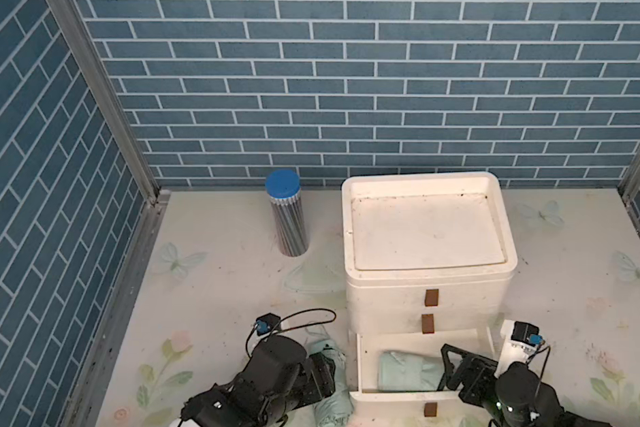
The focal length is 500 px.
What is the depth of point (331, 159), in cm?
120.1
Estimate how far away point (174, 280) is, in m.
1.073
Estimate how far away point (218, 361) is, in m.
0.962
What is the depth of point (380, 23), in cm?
94.9
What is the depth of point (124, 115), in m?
1.097
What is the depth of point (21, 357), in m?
0.810
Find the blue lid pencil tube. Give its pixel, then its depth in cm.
(282, 186), 96.1 cm
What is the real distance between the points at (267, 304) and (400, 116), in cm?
49.7
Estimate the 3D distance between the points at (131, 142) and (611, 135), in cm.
109.8
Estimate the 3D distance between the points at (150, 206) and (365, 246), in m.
0.710
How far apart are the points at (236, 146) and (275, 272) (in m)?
0.325
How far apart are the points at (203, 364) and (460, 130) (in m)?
0.734
